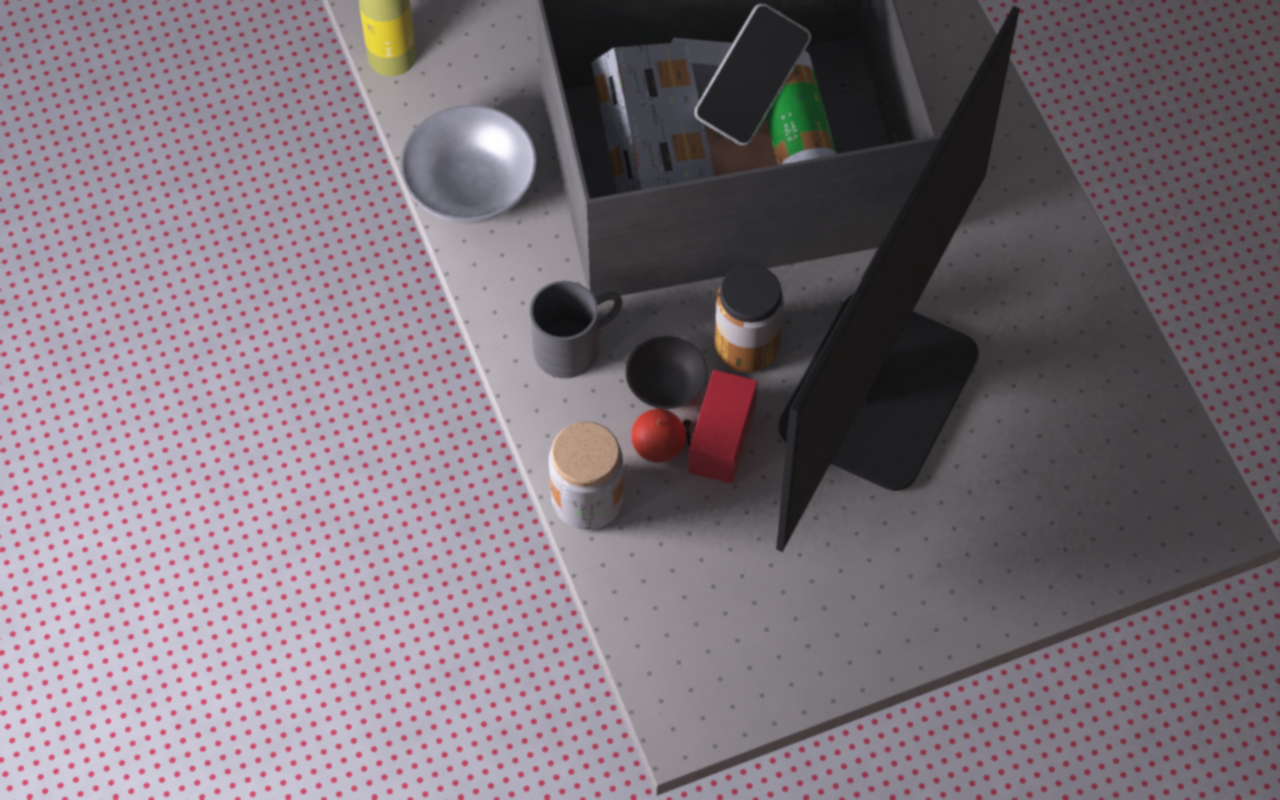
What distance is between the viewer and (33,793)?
3.72 metres

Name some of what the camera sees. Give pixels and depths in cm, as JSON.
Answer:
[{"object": "box", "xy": [722, 426], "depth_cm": 306.3}, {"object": "phone", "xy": [752, 74], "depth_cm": 312.1}]

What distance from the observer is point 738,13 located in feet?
10.76

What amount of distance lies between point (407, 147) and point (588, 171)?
21.9 cm

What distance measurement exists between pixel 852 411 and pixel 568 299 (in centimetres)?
37.0

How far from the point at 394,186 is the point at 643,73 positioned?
44.25 inches

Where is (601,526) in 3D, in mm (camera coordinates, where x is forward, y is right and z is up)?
(3069, -43, -142)

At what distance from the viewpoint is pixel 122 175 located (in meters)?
4.17

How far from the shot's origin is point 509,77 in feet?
11.01

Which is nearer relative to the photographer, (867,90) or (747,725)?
(747,725)

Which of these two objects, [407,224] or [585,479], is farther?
[407,224]

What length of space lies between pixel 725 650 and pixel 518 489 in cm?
96.7

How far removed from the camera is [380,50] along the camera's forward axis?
331.0 cm

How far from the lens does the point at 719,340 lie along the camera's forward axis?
3.13 meters

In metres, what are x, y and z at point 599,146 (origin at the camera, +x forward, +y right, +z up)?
(3.306, -0.049, 0.306)

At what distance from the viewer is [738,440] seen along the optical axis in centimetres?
305.4

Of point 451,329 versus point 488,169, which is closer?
point 488,169

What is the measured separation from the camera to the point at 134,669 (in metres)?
3.80
